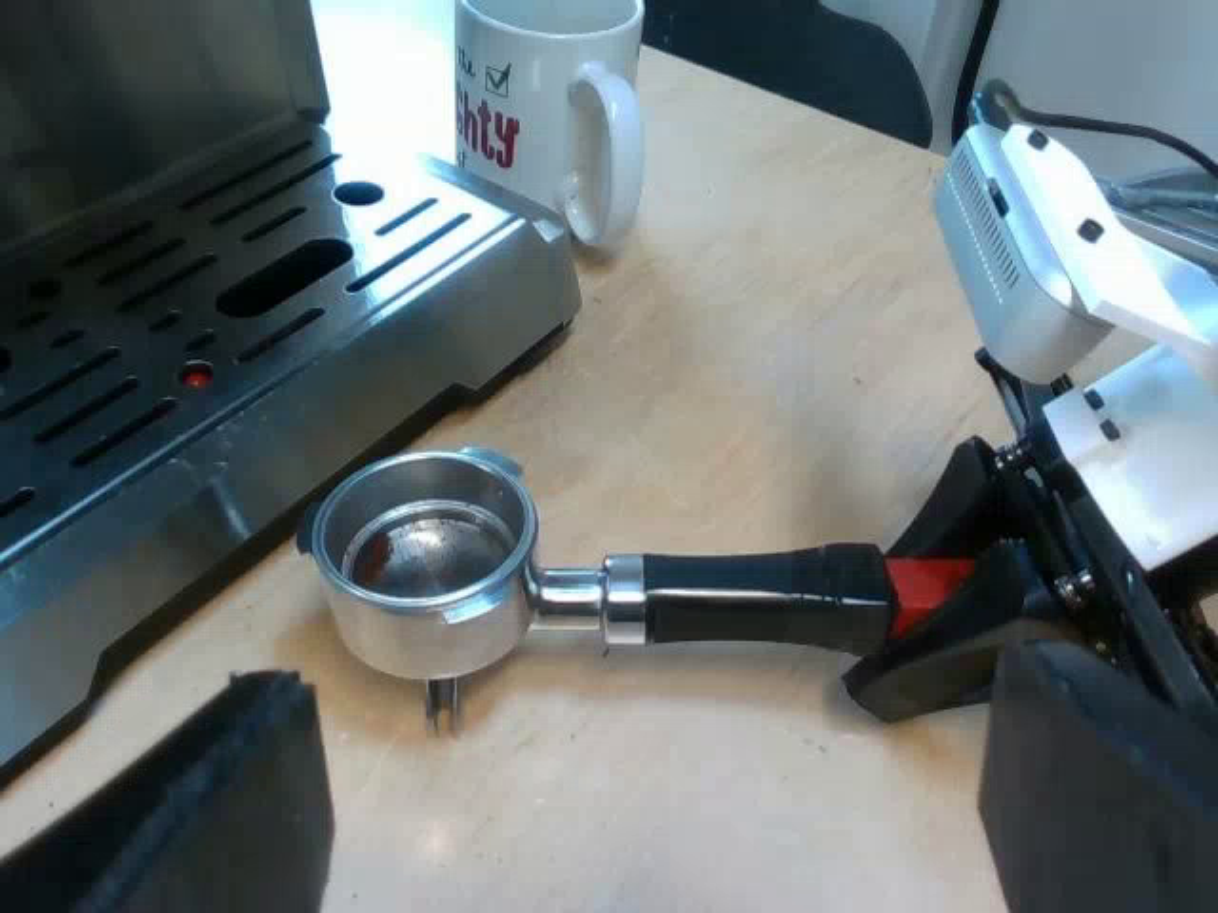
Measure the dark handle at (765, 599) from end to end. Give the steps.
Physical size ~ 6.8 cm
Edges: (648, 599), (895, 599)
Size in the image = 895 - 648 = 247 px
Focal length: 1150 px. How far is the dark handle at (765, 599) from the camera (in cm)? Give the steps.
Depth = focal length * physical size / size in the image = 1150 * 6.8 / 247 = 31.7 cm
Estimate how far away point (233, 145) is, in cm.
44.9
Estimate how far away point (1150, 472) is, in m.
0.270
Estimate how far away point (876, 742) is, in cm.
35.2
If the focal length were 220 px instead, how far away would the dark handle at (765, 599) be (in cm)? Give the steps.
Depth = focal length * physical size / size in the image = 220 * 6.8 / 247 = 6.1 cm
